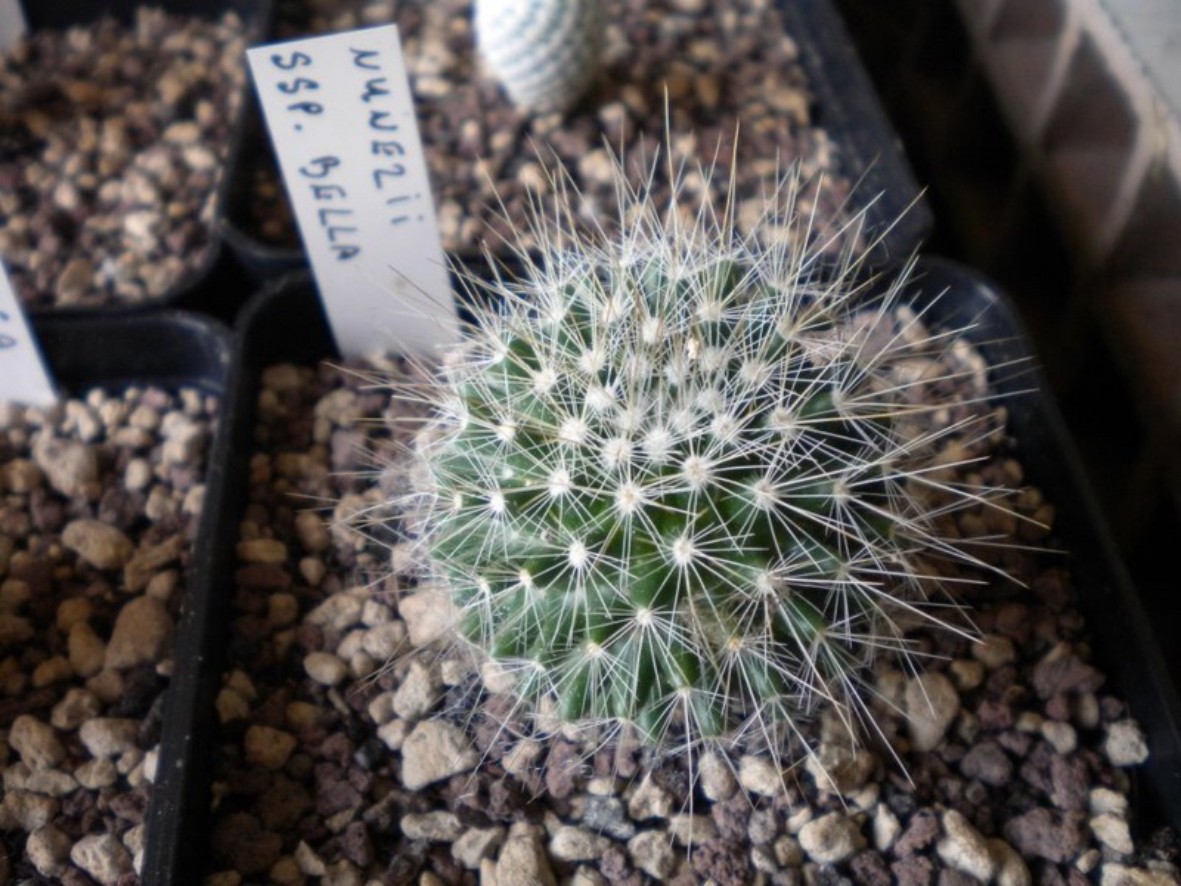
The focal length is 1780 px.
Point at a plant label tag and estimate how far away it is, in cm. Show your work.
Pixel: (359, 188)
Opposite edges: (315, 37), (406, 350)
Apparent span = √((406 − 315)² + (350 − 37)²) = 326 px
Real span ≈ 3.5 cm
Depth = focal length × real span / apparent span = 1780 × 3.5 / 326 = 19.1 cm
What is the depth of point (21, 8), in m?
0.252
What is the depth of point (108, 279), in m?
0.220
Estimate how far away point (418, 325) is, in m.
0.205
